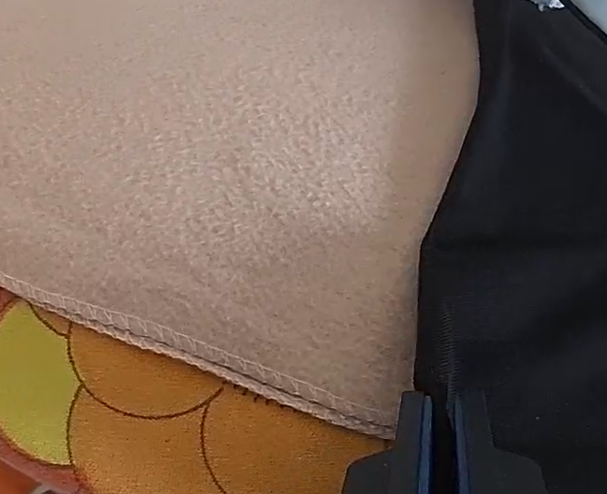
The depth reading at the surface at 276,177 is 18 cm.
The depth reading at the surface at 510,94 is 22 cm.
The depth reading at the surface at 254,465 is 12 cm.
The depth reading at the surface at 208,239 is 16 cm.
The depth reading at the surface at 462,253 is 16 cm.
